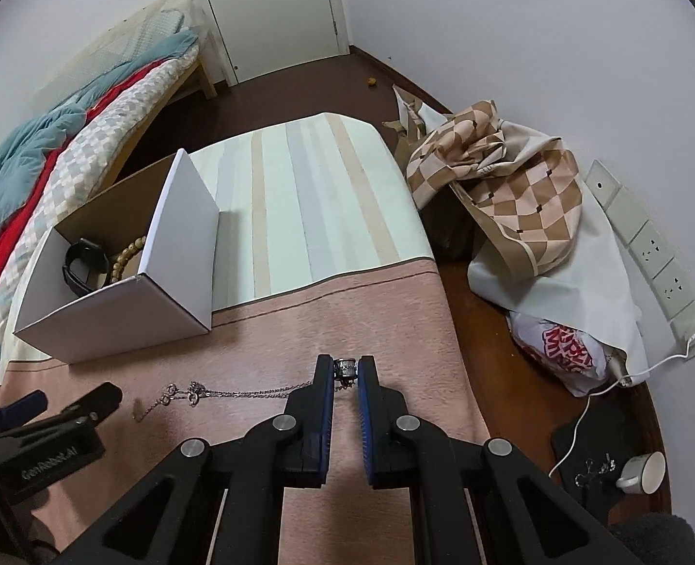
**Question:** I need the actual distance from the surface at (228, 314) to the surface at (460, 126), not the on-screen one. Tell me briefly.
**Answer:** roughly 53.2 cm

**Question:** The surface at (321, 304) is how far from the surface at (517, 202)? Tell me briefly.
**Answer:** 51.5 cm

**Question:** How long would a straight line from the surface at (403, 348) to the surface at (427, 104) be? Tell me briefly.
**Answer:** They're about 126.5 cm apart.

**Question:** Is the surface at (321, 304) nearer than 9 cm to the camera or not?
**Answer:** No

**Question:** Is the surface at (460, 126) farther from the camera than the surface at (403, 348), or is it the other way around? Tell me briefly.
**Answer:** The surface at (460, 126) is the more distant one.

**Question:** Is it the case that the surface at (517, 202) lies farther from the camera than the surface at (427, 104)?
**Answer:** No

**Question:** Estimate the camera's range to the surface at (100, 185). Tell me briefly.
**Answer:** The depth is 49.4 cm.

**Question:** distance camera the surface at (228, 314)
Tell me briefly.
**Answer:** It's about 18.2 cm away.

